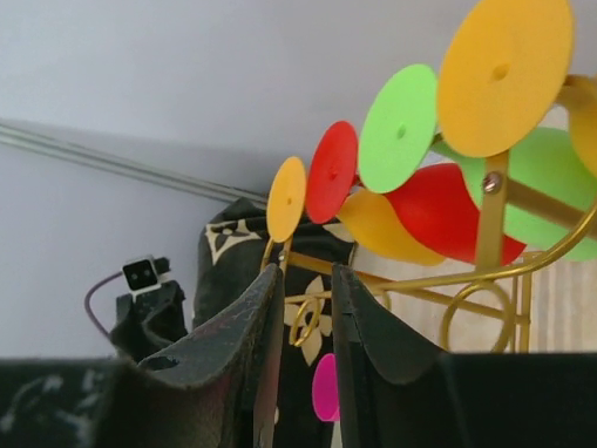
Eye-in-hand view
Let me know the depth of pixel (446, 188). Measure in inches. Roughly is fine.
About 13 inches.
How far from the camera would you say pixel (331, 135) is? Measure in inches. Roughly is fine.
Pixel (331, 135) sits about 13 inches away.
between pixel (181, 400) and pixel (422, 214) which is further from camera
Pixel (422, 214), by depth.
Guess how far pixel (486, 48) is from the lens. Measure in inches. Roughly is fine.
Roughly 8 inches.
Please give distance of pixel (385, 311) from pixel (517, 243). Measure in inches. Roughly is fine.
12 inches or so.
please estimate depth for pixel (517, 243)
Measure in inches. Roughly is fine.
Roughly 14 inches.
